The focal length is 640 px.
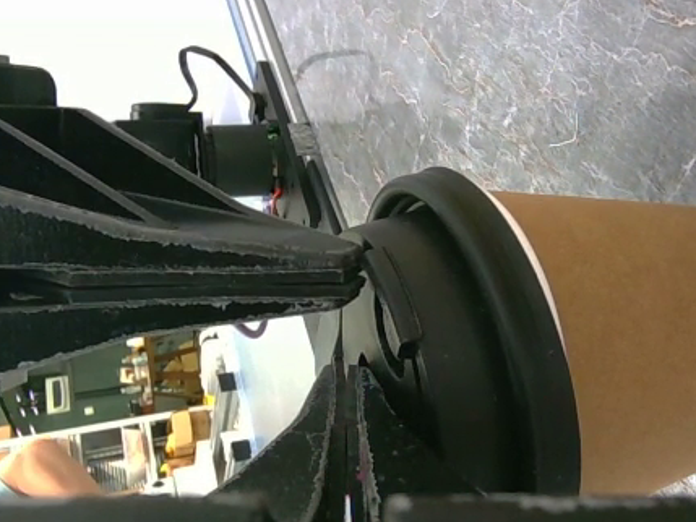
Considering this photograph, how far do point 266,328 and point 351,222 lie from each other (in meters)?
0.302

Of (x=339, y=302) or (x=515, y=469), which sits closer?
(x=515, y=469)

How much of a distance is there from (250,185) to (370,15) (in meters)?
0.205

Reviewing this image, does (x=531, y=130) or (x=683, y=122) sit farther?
(x=531, y=130)

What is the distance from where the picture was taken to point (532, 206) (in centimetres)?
12.4

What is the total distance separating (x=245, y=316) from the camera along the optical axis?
0.385ft

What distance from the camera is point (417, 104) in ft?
1.089

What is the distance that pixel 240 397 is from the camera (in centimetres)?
92.1

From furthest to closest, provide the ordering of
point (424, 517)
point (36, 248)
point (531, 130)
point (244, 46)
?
point (244, 46) → point (531, 130) → point (36, 248) → point (424, 517)

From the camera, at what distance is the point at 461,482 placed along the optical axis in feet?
0.265

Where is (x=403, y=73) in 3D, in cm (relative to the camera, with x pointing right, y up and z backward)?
(3.0, 10.0, -34.5)

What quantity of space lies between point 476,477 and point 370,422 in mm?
20

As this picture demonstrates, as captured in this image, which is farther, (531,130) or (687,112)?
(531,130)

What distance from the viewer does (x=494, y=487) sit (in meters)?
0.103

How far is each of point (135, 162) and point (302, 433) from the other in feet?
0.254

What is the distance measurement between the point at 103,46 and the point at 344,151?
1.603 feet

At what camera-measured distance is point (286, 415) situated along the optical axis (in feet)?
2.179

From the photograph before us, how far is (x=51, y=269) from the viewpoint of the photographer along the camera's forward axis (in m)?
0.102

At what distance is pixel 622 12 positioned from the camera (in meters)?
0.199

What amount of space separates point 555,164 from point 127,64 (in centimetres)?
70.9

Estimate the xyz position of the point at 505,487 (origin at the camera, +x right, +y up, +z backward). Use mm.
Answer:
(26, -38, -104)

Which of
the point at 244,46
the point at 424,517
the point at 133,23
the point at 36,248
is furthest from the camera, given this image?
the point at 133,23

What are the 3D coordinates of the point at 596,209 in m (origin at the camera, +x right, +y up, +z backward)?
(0.052, 0.011, -0.131)
